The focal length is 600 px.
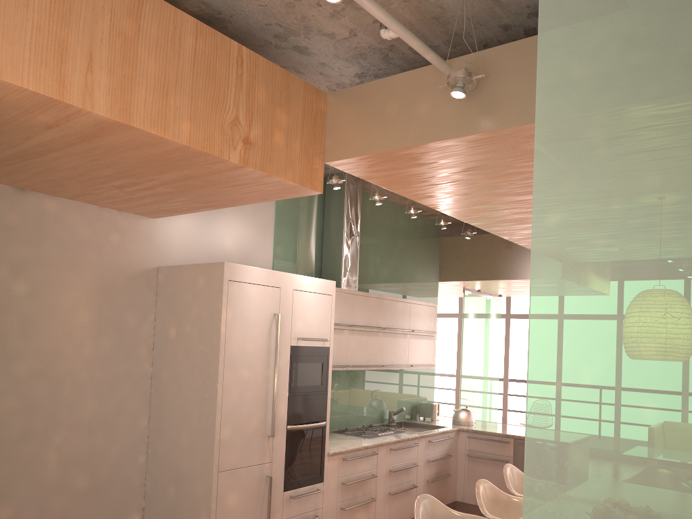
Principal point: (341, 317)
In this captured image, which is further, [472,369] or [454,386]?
[454,386]

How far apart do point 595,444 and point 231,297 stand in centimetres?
291

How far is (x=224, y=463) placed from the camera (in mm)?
3931

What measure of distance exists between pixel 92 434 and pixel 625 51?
3.73m

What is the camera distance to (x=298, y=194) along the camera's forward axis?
343cm

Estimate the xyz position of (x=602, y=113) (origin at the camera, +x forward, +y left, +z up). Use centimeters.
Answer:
(145, -64, 50)

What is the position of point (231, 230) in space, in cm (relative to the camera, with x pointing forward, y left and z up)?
(491, 91, 72)

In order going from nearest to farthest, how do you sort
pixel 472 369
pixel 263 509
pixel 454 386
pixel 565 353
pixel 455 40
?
pixel 565 353 < pixel 455 40 < pixel 263 509 < pixel 472 369 < pixel 454 386

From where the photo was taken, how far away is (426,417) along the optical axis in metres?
7.15

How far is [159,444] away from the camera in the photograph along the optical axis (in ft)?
13.8

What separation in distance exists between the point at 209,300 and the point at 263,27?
1.72 meters

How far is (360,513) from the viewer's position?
5.16 m

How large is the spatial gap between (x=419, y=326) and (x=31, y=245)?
4.04 m

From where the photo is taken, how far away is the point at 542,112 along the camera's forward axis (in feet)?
5.07

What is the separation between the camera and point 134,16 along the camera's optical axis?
7.91 ft

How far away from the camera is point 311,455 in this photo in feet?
15.2

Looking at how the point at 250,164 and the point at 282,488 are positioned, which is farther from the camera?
the point at 282,488

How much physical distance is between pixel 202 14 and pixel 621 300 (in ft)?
8.42

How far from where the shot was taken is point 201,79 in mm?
2684

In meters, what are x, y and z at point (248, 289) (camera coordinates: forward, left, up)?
(4.09, 0.64, 0.19)

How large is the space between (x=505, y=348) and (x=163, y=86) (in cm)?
1010

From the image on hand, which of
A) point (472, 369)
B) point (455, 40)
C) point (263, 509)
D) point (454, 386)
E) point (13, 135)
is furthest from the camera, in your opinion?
point (454, 386)
